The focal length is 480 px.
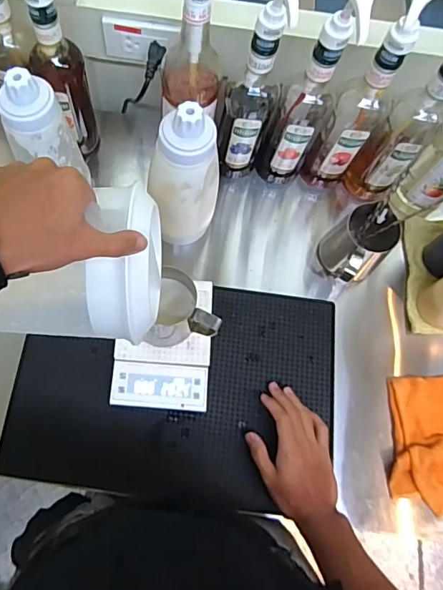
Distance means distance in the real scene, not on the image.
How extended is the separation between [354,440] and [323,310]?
34.32 inches

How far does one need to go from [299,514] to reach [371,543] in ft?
3.06

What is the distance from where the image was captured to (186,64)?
60.3 centimetres

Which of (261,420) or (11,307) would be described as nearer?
(11,307)

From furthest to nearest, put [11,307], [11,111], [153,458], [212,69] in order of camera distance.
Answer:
[153,458] > [212,69] > [11,111] > [11,307]

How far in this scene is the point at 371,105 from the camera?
63.6 cm

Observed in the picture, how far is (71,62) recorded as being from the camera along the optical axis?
0.60 m

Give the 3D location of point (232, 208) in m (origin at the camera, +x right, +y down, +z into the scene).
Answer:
(0.018, -0.170, 0.909)

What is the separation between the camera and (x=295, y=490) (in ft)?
2.07

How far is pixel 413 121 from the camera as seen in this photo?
26.40 inches

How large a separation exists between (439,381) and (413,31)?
47.6 cm

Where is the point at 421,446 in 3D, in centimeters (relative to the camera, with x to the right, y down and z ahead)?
(26.3, 19.7, 69.7)

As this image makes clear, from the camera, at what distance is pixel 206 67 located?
0.60 meters

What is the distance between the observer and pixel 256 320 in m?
0.74

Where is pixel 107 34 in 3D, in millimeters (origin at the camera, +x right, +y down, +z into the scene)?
(-165, -376, 642)

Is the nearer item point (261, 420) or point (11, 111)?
point (11, 111)

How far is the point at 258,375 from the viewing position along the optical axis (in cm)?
71.9

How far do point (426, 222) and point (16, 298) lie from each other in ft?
2.15

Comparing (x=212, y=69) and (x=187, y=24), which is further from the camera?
(x=212, y=69)

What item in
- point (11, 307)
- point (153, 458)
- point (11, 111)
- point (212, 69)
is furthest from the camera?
point (153, 458)

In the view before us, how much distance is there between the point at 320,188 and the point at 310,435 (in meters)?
0.41

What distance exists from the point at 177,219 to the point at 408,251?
15.25 inches

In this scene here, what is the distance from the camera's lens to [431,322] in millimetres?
761
